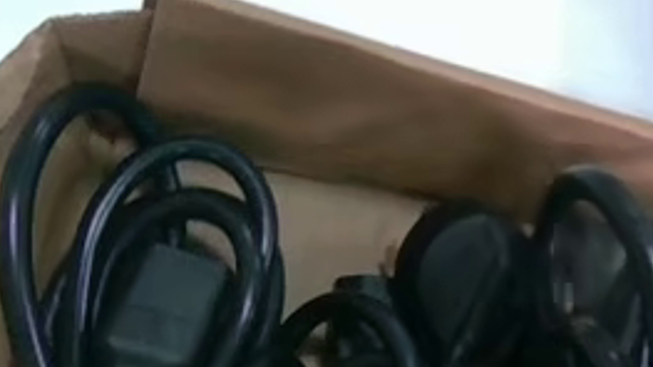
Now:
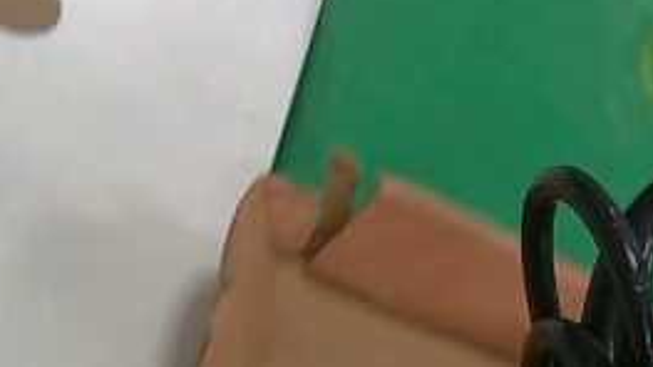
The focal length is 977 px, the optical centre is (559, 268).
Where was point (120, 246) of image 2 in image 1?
out of view
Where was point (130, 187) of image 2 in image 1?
out of view
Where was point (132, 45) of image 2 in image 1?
out of view
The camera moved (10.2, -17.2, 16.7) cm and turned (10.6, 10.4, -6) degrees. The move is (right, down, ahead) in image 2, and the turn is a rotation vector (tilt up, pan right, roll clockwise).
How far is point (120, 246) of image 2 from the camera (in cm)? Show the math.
In image 1: out of view, so can't triangulate
Estimated depth ≈ 29.0 cm
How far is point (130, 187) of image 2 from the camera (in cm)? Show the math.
In image 1: out of view, so can't triangulate
Estimated depth ≈ 30.0 cm
